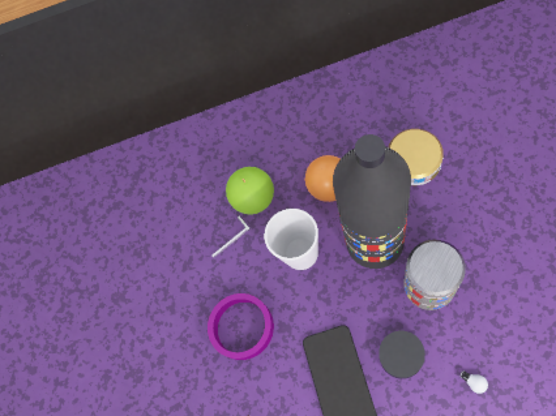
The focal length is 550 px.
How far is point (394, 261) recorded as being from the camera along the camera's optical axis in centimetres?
80.8

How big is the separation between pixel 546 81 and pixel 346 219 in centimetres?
46.9

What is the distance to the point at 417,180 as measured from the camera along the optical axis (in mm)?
823

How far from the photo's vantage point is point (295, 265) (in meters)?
0.785

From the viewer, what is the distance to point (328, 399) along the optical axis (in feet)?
2.465

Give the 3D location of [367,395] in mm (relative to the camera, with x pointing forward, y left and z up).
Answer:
(744, -122, -257)

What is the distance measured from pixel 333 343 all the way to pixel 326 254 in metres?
0.133

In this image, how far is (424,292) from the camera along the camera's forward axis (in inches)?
26.83

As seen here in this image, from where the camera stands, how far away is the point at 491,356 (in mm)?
739

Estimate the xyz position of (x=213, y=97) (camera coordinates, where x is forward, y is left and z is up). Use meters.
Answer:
(1.143, 0.131, 0.226)

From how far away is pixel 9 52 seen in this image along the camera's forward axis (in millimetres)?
892

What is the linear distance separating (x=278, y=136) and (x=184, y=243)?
23.2 cm

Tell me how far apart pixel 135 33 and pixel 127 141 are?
0.587 feet

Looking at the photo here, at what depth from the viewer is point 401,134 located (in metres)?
0.842

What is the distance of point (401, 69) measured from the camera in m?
0.922

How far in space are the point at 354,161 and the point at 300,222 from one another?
23.9 cm

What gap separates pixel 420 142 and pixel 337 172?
275 millimetres

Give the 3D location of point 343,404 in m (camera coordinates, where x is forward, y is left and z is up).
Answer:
(0.745, -0.090, -0.269)
